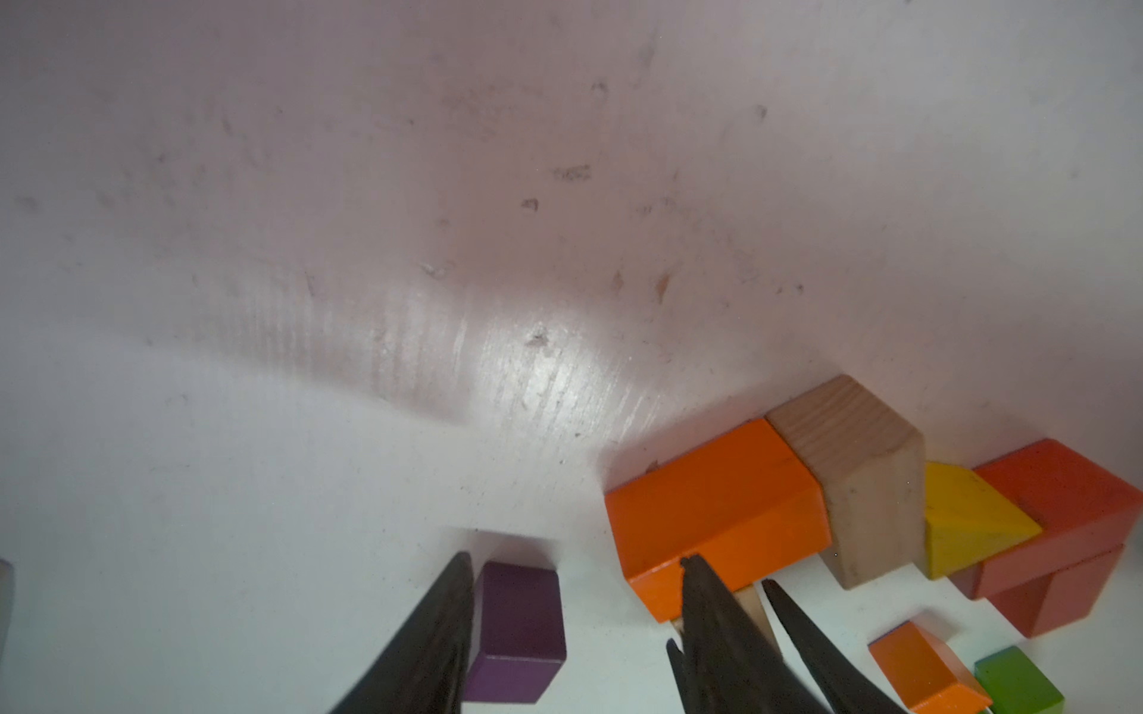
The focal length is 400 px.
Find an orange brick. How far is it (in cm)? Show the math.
Position in the image: (732, 504)
Edges: (621, 568), (810, 473)
Apparent size = sqrt((810 - 621)**2 + (568 - 473)**2) = 212 px
Actual size ~ 5.9 cm
Distance from the camera = focal length * actual size / apparent size = 400 * 5.9 / 212 = 11.1 cm
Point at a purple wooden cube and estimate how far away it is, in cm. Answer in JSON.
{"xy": [518, 655], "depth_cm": 12.5}
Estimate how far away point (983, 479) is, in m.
0.16
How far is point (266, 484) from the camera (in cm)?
11.5
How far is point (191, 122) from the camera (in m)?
0.07
